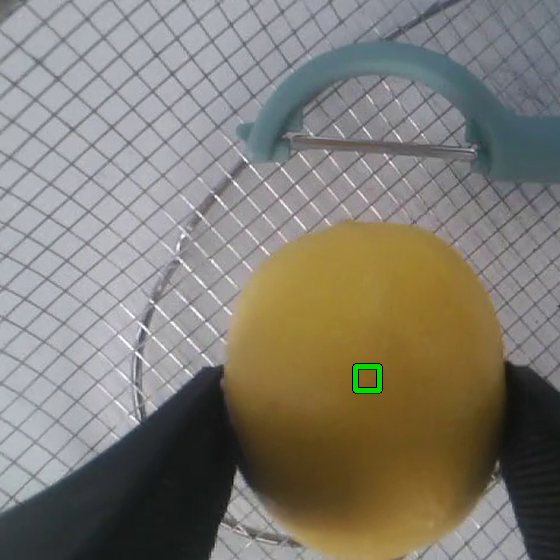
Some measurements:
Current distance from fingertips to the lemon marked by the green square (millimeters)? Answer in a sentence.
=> From the fingertips, the distance to the lemon marked by the green square comes to 28 mm.
